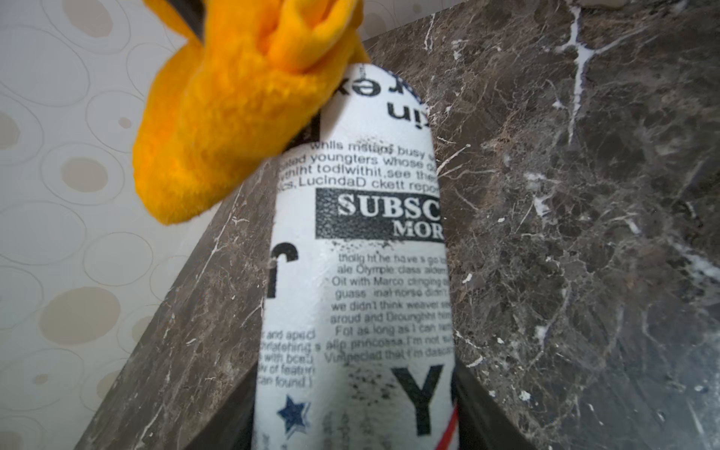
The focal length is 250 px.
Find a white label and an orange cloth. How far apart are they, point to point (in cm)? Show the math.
White label: pixel (356, 366), depth ≈ 6.8 cm
Orange cloth: pixel (238, 91), depth ≈ 6.2 cm
Gap across the image ≈ 7.2 cm
Depth gap = 6.8 - 6.2 = 0.6 cm
Straight-line distance = √(gap across the image² + depth gap²) = √(7.2² + 0.6²) = 7.2 cm
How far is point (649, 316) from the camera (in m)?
0.152
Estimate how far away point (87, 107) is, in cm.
44.1
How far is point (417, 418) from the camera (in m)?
0.068
